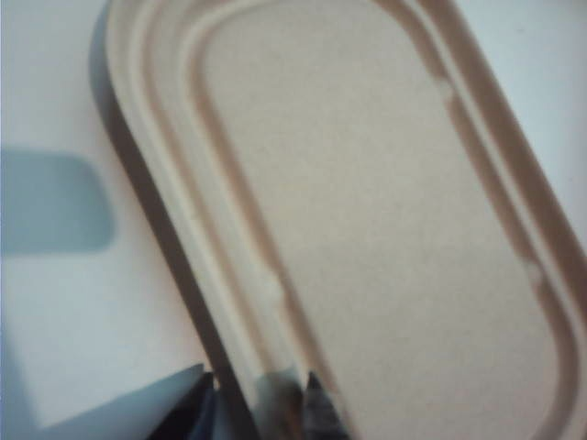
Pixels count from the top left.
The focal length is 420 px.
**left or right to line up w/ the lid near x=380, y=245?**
Confirmed: right.

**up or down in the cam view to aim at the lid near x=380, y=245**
Up, in the image.

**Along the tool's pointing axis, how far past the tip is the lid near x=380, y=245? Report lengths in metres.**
The lid near x=380, y=245: 0.042 metres.

